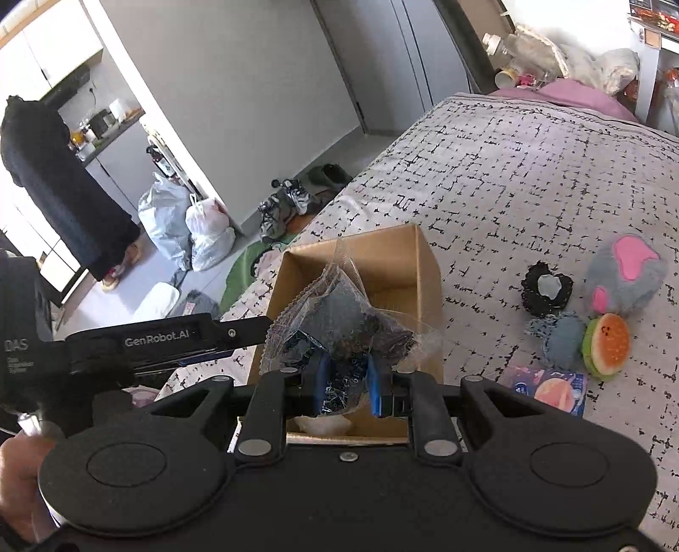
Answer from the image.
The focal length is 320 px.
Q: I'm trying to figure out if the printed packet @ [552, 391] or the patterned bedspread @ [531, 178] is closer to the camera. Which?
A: the printed packet
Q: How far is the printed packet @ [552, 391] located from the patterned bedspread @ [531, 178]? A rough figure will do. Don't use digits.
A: thirty-four centimetres
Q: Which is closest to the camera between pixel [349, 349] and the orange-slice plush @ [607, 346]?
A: pixel [349, 349]
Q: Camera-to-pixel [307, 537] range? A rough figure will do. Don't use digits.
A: four centimetres
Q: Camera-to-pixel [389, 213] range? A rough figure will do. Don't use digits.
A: forty-eight centimetres
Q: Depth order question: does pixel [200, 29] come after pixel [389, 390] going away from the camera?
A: yep
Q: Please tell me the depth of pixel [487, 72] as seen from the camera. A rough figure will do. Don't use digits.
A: sixty-nine centimetres
